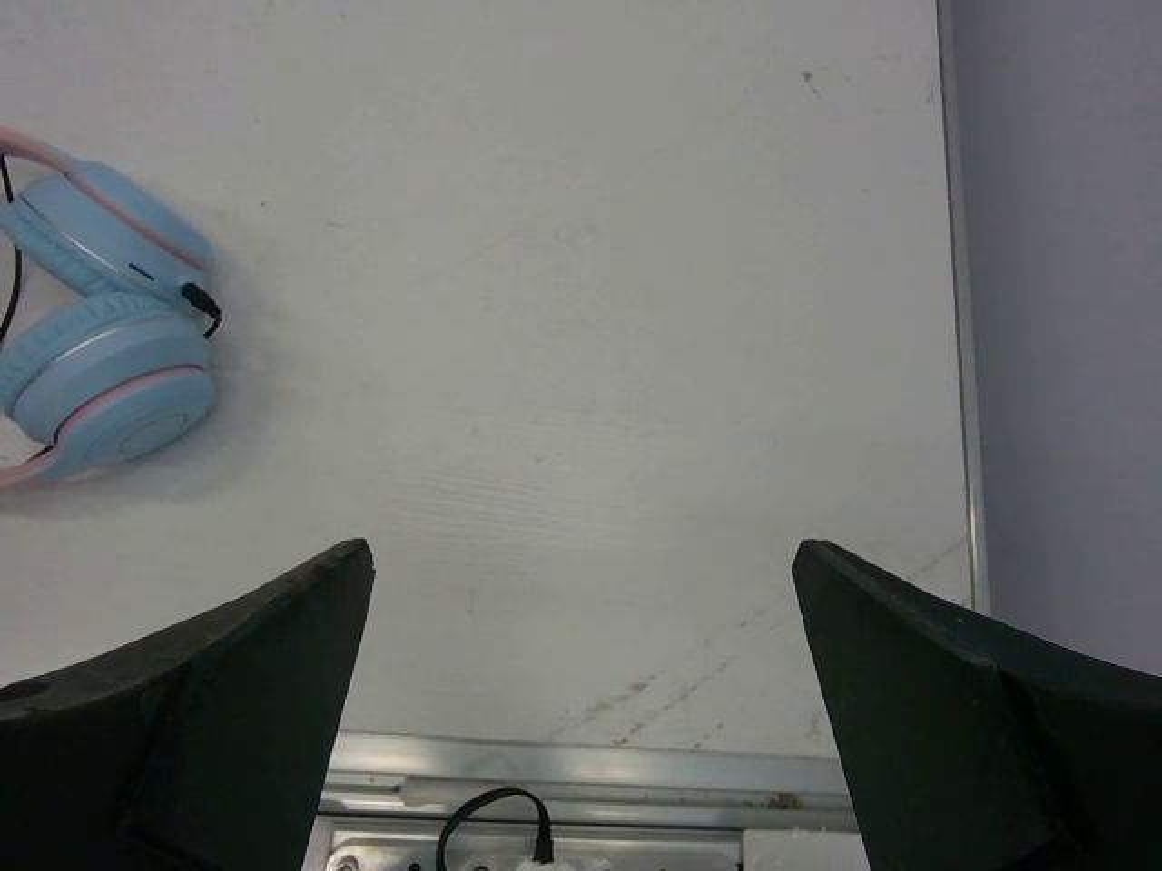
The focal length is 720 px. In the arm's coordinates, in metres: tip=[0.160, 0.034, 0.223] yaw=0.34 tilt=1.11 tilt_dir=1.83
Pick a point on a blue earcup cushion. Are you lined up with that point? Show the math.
Blue earcup cushion: at (78, 322)
Spot straight below the gripper: (511, 602)
Offset right in the image ≈ -0.185 m
Offset up in the image ≈ 0.108 m
Image right, in the arm's axes = (cos(yaw), sin(yaw)) = (cos(0.34), sin(0.34)) = (0.943, 0.333)
Image up, in the arm's axes = (-sin(yaw), cos(yaw)) = (-0.333, 0.943)
Move = offset right × image right + offset up × image up = -0.185 × (0.943, 0.333) + 0.108 × (-0.333, 0.943) = (-0.210, 0.040) m
Goal = tip + move = (0.160, 0.034) + (-0.210, 0.040) = (-0.050, 0.074) m
Distance to move = √((-0.210)² + 0.040²) = 0.214 m
Lined up (within 0.02 m)? 0.214 ≥ 0.02, so no
